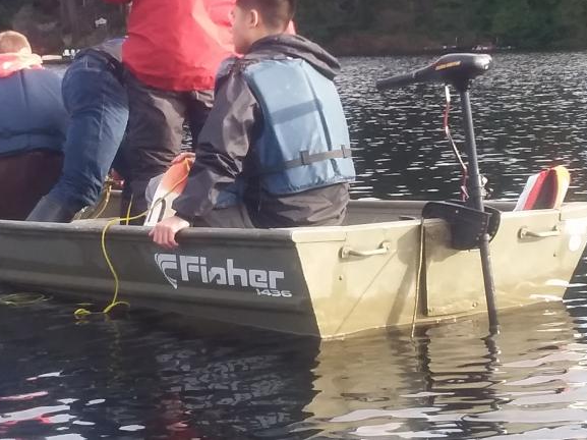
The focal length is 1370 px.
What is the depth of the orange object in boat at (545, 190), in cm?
845.3
